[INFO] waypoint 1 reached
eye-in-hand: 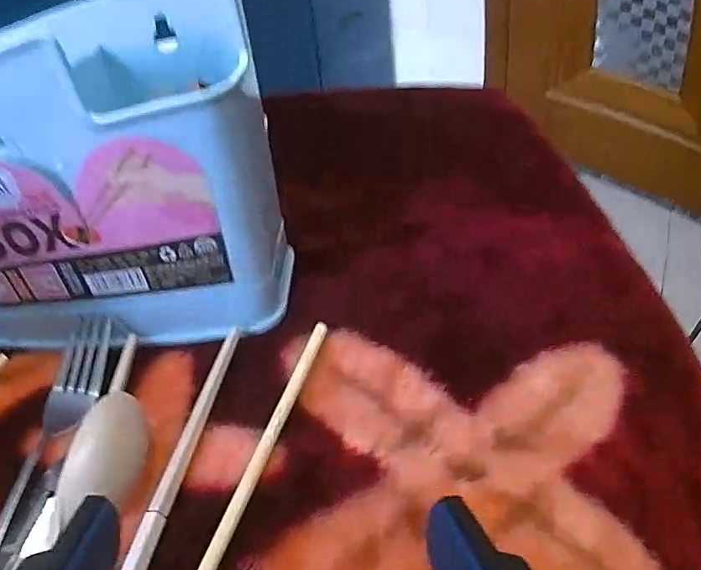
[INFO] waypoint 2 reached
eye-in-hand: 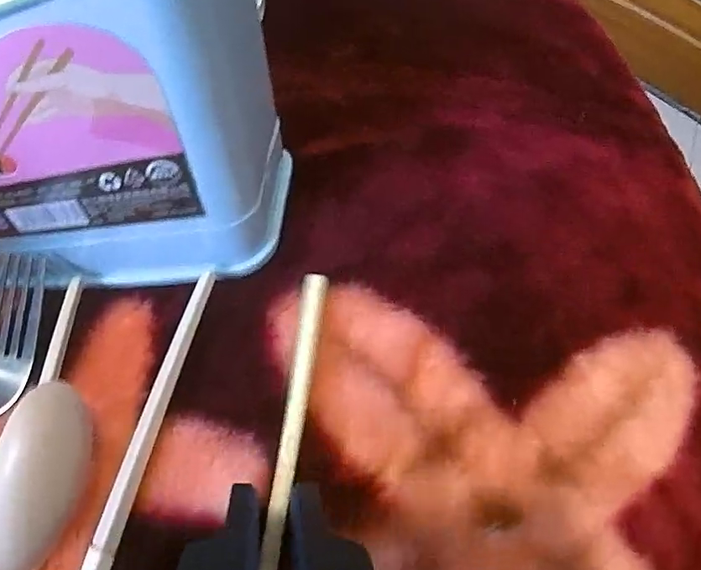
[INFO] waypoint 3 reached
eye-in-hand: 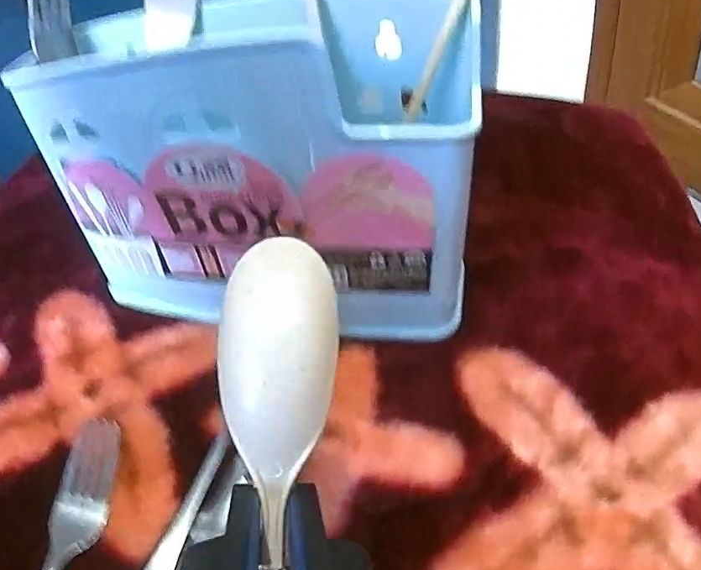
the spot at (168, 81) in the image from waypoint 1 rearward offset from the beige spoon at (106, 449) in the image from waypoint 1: 5.4 centimetres
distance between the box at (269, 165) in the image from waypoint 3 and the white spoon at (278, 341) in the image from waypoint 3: 9.1 centimetres
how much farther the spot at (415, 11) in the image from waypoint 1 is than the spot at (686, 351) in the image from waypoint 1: 119.9 centimetres
